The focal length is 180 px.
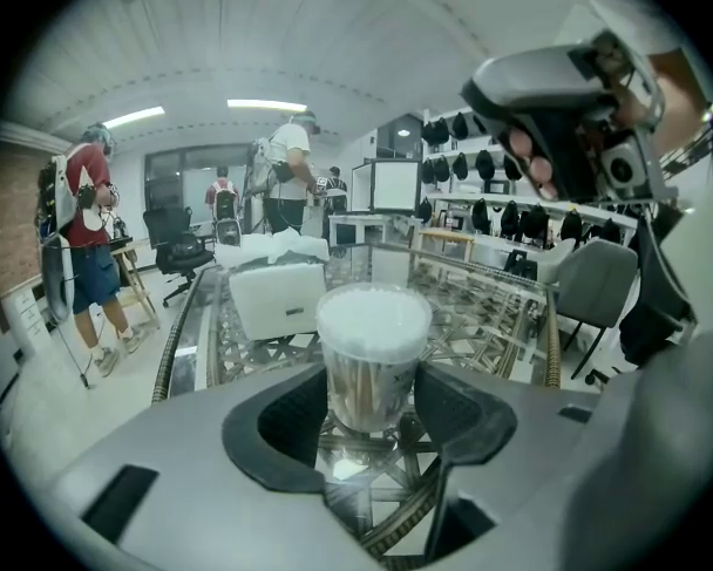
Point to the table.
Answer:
(177,333)

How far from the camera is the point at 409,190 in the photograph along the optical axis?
127.0 cm

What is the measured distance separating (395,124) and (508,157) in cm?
591.8

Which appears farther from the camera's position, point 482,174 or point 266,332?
point 482,174

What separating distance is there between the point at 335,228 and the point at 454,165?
132.2cm

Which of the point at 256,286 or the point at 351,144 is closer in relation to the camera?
the point at 256,286

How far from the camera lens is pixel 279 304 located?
0.526 feet

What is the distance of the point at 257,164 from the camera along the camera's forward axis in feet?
3.175

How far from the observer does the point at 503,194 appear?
1.157 m

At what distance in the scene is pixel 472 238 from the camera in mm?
992

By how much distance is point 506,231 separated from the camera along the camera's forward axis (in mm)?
1089

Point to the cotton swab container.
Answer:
(371, 368)

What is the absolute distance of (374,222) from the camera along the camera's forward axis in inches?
56.23

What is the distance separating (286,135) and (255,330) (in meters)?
1.338

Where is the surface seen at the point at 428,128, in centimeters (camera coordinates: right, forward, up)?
(71.3, 134.2, 160.5)

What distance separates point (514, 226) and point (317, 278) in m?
1.565

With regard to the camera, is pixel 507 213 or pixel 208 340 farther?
pixel 507 213

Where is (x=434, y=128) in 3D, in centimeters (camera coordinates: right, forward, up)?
(75.5, 129.7, 156.9)

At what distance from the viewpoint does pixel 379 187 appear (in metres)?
1.339
